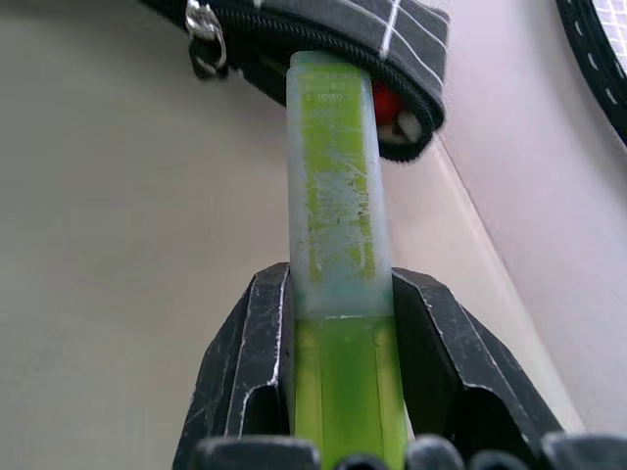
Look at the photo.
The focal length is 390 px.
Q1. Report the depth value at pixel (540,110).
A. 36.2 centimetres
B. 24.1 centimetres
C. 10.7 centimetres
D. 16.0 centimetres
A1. B.

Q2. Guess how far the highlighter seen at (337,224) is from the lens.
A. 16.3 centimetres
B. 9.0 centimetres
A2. B.

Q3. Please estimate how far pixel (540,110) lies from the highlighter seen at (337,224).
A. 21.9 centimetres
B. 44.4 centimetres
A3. A.

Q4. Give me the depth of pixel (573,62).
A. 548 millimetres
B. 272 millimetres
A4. B.

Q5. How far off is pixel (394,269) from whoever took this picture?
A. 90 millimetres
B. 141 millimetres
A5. A.

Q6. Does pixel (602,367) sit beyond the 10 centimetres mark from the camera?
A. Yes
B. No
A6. A.

